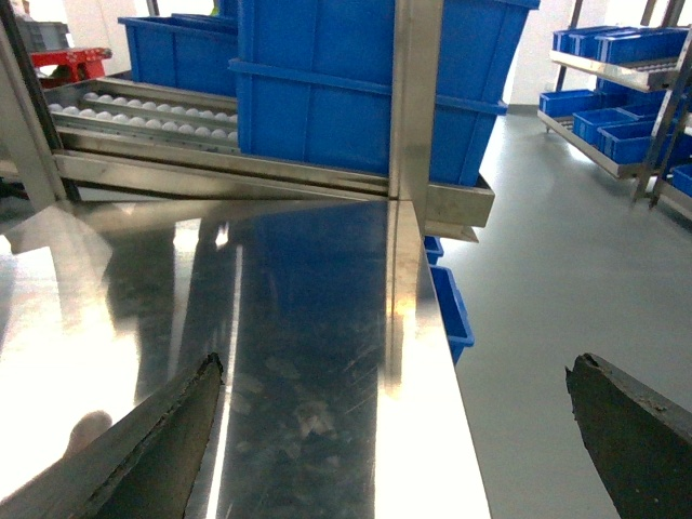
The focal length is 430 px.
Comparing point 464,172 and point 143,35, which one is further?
point 143,35

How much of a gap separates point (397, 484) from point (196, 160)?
0.665m

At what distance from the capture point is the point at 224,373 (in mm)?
393

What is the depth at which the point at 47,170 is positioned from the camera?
734 millimetres

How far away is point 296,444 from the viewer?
1.066 ft

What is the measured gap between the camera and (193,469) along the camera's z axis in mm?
86

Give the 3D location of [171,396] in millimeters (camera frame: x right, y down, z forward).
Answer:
(-34, 24, 82)

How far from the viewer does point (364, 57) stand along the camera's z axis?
71.8 centimetres

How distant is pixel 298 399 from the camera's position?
36.5 cm

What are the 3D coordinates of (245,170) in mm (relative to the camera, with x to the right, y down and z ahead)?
(-193, -177, 780)

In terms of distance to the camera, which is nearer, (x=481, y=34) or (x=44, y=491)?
(x=44, y=491)

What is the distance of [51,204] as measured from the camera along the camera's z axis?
2.424ft

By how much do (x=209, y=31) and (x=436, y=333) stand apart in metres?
1.062

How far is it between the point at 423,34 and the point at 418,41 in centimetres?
1.1

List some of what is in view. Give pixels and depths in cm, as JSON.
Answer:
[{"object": "roller rack", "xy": [140, 120], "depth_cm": 97.0}]

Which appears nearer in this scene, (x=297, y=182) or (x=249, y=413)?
(x=249, y=413)

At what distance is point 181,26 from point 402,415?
1.278m

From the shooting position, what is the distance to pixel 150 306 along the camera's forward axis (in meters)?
0.481
